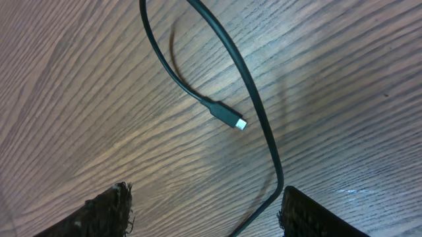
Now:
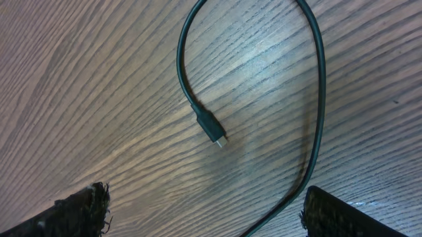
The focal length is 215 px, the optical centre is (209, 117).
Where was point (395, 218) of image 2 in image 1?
[384, 204]
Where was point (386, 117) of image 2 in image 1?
[376, 109]
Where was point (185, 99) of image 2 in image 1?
[185, 93]
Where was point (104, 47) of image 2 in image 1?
[106, 41]
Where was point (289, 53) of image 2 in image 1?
[286, 48]
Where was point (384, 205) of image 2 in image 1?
[374, 192]
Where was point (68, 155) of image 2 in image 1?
[70, 147]
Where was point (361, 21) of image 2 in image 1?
[354, 18]
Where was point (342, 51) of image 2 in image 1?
[336, 46]
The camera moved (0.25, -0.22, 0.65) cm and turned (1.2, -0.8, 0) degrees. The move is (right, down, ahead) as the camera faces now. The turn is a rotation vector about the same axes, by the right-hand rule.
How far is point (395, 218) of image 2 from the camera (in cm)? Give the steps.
Same point in image 1: (384, 204)
Lens distortion: small
With the camera's turn undone = (384, 204) rotated by (-1.2, 0.8, 0) degrees = (391, 210)
Parallax in y = 210 − 218 = -8 px, too small to triangulate
Estimated depth ≈ 14.2 cm
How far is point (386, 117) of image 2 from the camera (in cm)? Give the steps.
Same point in image 1: (376, 109)
Lens distortion: small
With the camera's turn undone = (376, 109) rotated by (-1.2, 0.8, 0) degrees = (381, 113)
Parallax in x = 381 − 386 = -5 px, too small to triangulate
Estimated depth ≈ 13.3 cm
